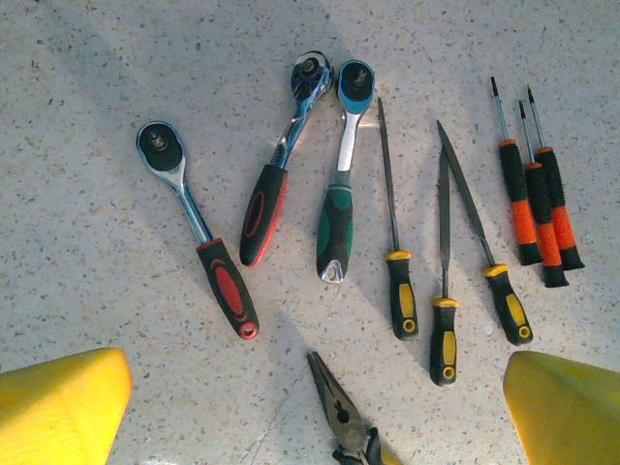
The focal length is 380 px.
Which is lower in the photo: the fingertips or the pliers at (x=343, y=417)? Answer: The pliers at (x=343, y=417).
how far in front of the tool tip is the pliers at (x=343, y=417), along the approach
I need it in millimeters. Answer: About 101 millimeters.
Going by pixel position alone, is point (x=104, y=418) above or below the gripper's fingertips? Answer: Below.
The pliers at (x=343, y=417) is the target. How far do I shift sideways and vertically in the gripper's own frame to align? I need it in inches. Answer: Right: 0.8 inches, down: 6.0 inches.
